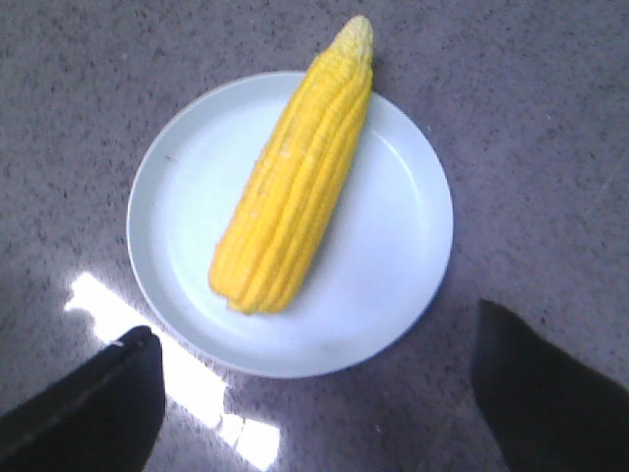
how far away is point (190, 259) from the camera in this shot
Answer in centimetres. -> approximately 28.3 cm
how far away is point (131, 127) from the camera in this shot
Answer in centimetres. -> approximately 30.7 cm
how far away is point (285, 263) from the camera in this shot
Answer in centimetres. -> approximately 24.4 cm
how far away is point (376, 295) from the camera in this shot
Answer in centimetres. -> approximately 27.9 cm
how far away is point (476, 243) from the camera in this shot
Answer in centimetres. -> approximately 29.4 cm
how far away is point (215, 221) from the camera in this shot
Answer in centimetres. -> approximately 29.0 cm
